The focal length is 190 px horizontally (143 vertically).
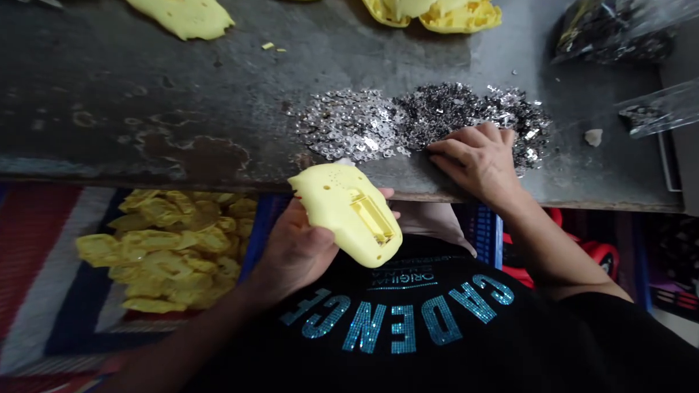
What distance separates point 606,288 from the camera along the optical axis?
0.402ft

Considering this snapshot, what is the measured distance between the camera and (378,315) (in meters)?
0.151

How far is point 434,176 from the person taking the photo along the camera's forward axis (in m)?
0.227

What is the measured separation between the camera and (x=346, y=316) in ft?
0.509

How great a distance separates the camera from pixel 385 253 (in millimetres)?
157

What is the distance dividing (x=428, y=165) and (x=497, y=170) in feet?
0.297

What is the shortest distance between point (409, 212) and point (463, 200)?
173mm

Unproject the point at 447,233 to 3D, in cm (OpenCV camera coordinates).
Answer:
(18.7, 10.0, 33.2)

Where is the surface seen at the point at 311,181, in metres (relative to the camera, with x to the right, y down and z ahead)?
(-0.024, -0.014, 0.148)

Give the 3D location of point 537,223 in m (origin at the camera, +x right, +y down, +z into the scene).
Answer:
(0.211, 0.044, 0.157)

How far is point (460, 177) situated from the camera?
0.622 ft

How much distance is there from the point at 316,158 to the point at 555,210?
0.801 metres

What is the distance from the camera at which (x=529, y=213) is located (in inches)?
6.24

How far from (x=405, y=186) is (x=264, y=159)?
0.166 m

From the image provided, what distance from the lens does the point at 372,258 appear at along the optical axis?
0.151 metres

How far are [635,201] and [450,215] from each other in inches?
13.19

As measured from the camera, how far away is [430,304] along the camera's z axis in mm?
142

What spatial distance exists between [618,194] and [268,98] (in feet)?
1.836
